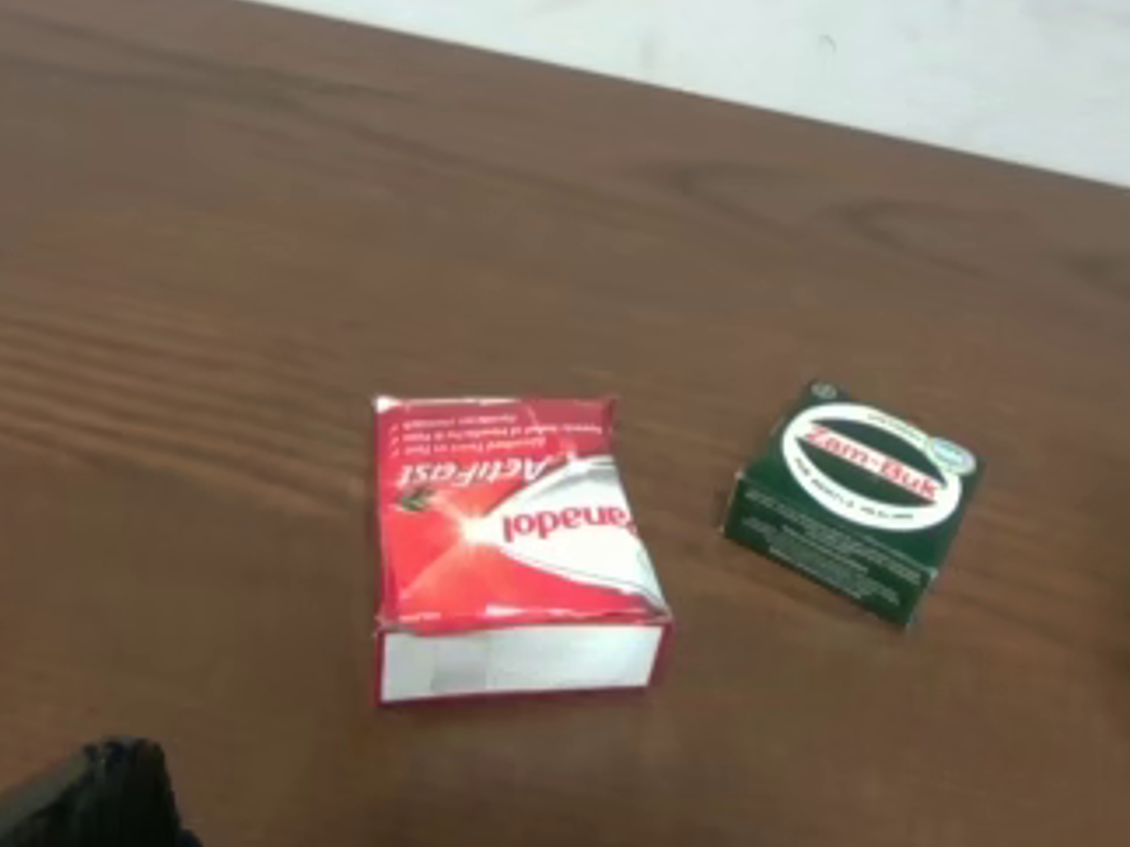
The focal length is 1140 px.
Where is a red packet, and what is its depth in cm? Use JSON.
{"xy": [523, 607], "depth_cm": 26.7}
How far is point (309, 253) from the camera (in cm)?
42.3
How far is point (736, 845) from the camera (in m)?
0.265
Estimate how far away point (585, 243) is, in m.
0.465
